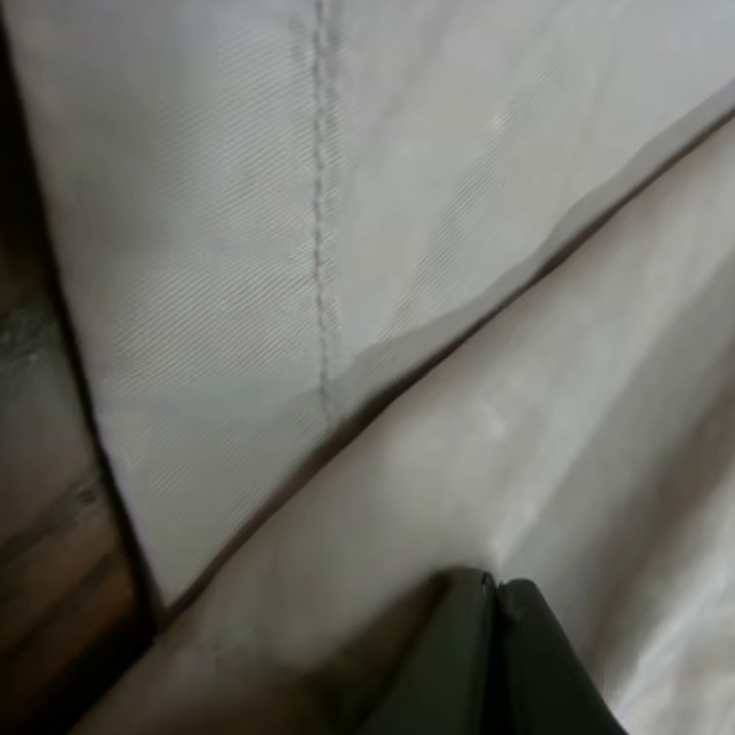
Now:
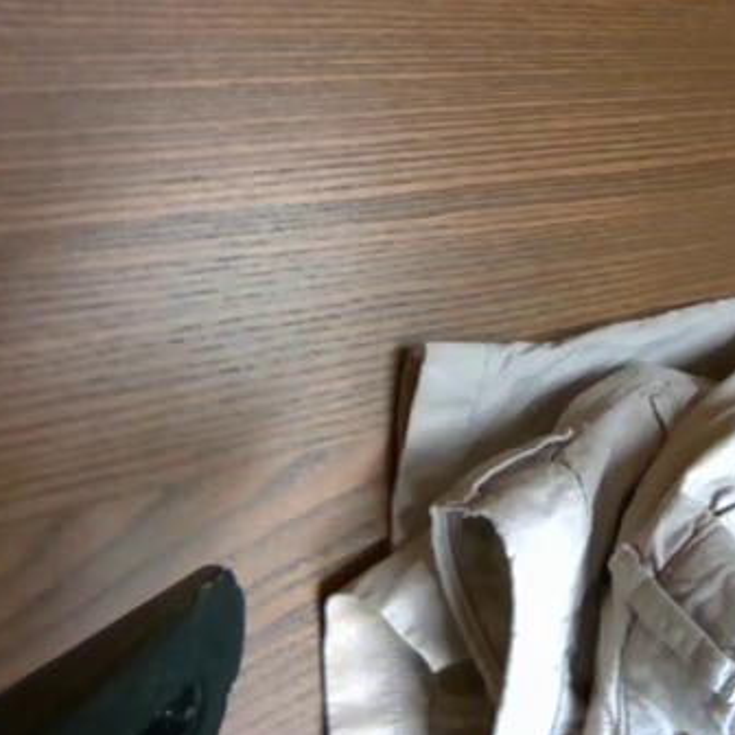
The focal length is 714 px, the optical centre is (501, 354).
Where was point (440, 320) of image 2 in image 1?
out of view
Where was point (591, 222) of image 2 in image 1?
out of view
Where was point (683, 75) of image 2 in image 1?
out of view
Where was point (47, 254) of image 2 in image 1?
out of view
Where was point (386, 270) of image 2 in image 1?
out of view
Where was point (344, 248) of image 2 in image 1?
out of view
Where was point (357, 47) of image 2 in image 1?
out of view
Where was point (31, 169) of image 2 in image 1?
out of view
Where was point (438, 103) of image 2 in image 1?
out of view
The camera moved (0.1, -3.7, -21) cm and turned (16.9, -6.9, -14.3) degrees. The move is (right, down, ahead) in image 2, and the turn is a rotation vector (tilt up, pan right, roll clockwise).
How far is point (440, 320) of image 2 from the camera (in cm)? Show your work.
Match in image 1: out of view, so can't triangulate
Depth by eye ≈ 29.2 cm
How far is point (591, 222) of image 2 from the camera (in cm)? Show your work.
Match in image 1: out of view, so can't triangulate
Depth by eye ≈ 32.8 cm
